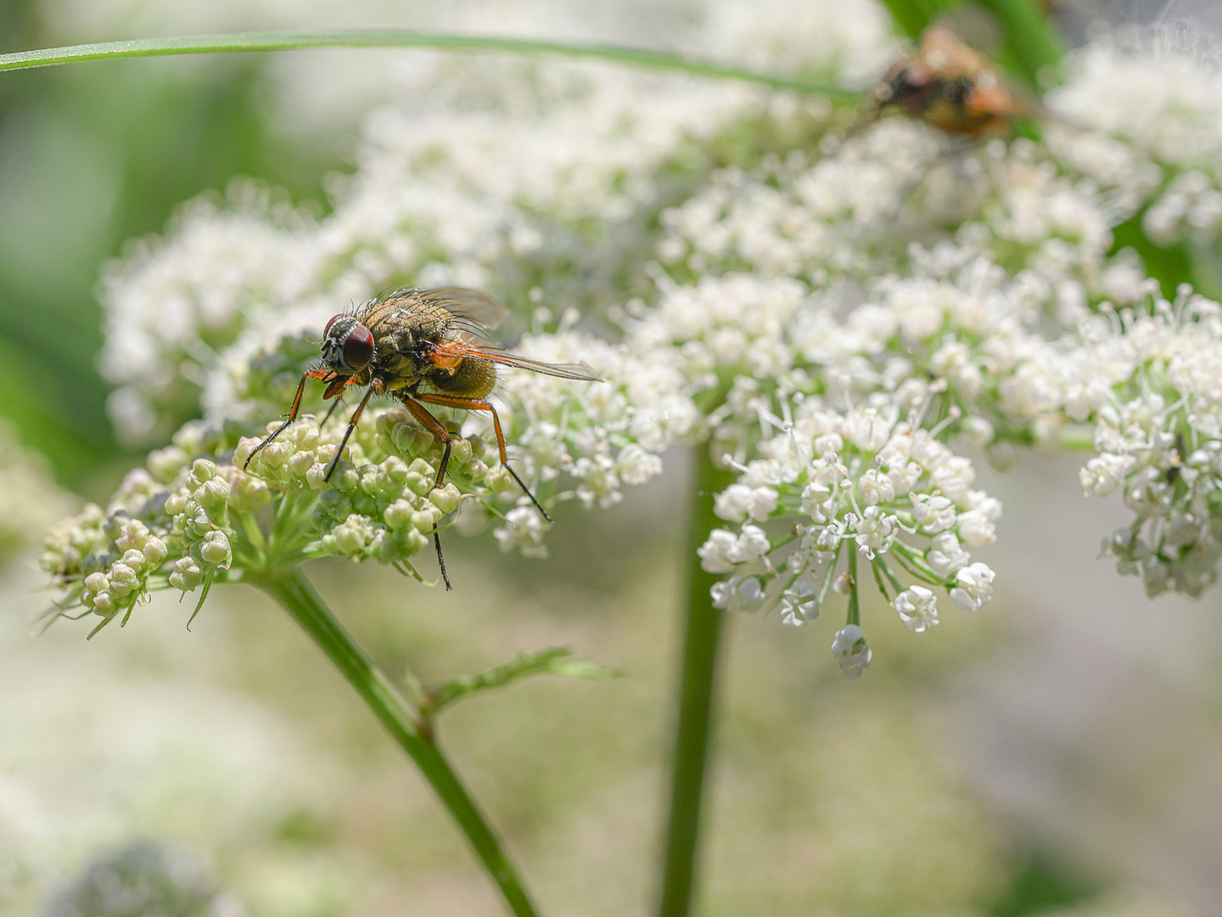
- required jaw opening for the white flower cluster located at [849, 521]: 1.3 centimetres
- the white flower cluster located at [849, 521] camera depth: 6.8 centimetres
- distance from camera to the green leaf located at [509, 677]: 7.0 centimetres
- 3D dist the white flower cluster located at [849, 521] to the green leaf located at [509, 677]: 1.7 centimetres
